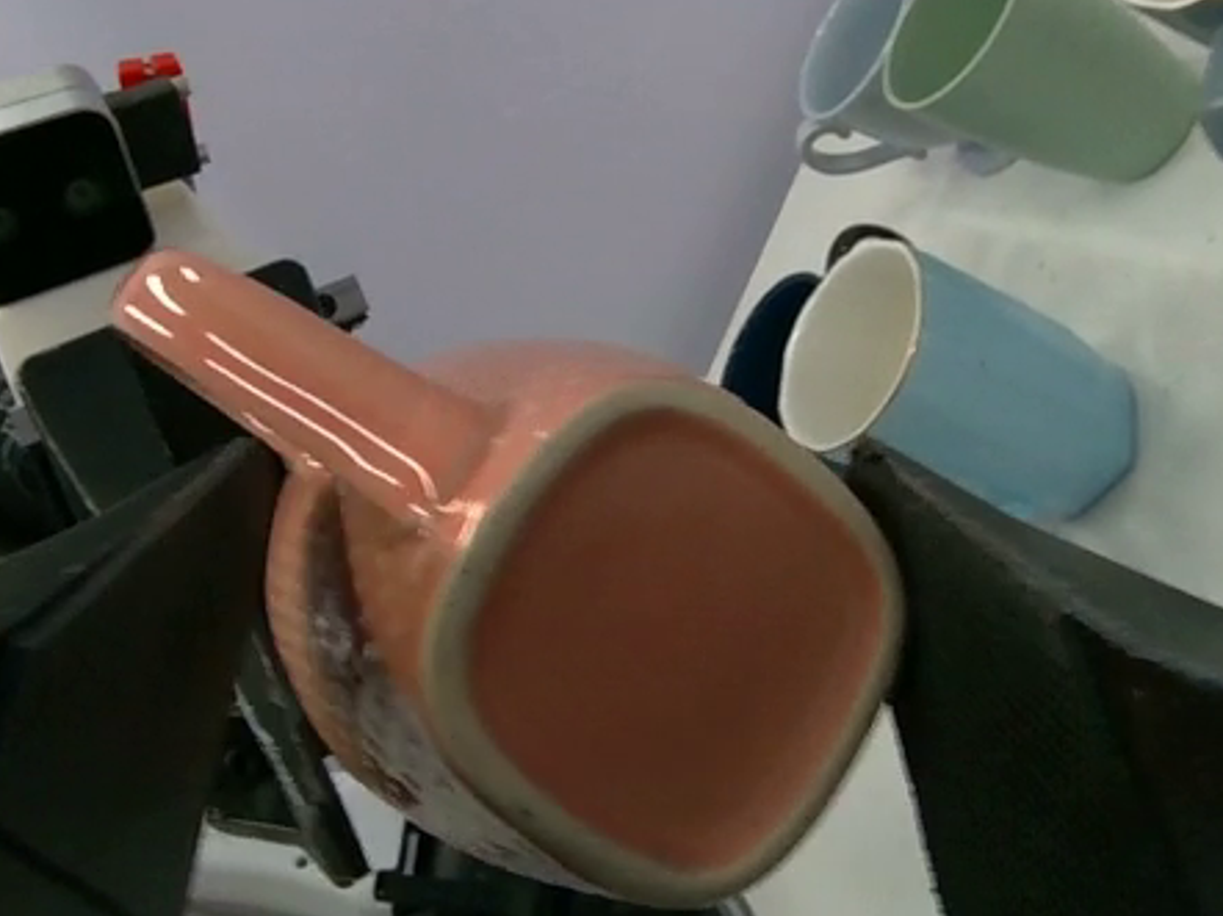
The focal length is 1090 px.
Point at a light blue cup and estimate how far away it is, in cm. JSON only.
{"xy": [911, 358], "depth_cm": 35.4}
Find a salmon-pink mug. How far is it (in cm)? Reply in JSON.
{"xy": [585, 615], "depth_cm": 10.8}
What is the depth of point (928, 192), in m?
0.594
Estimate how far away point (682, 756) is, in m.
0.109
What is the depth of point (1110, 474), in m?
0.393
